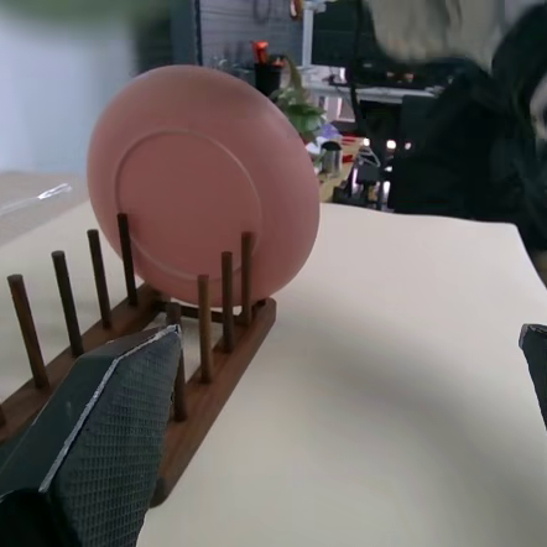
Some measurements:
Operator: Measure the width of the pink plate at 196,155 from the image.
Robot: approx. 184 millimeters
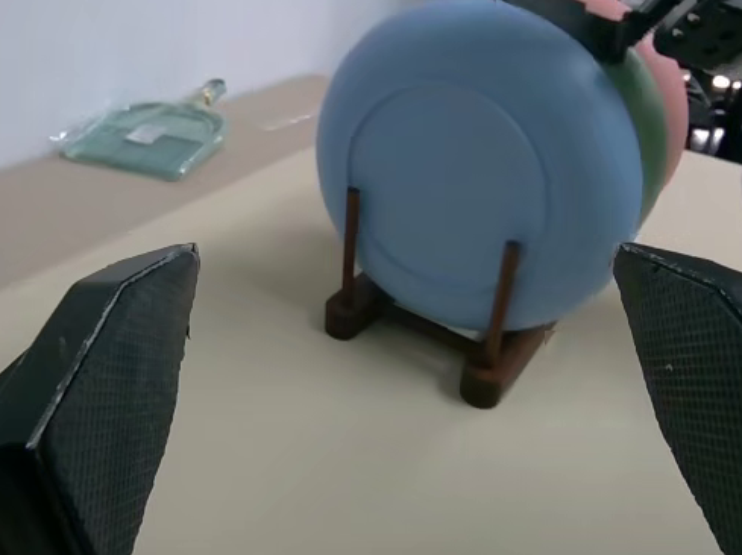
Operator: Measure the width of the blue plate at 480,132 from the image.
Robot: approx. 161 millimeters
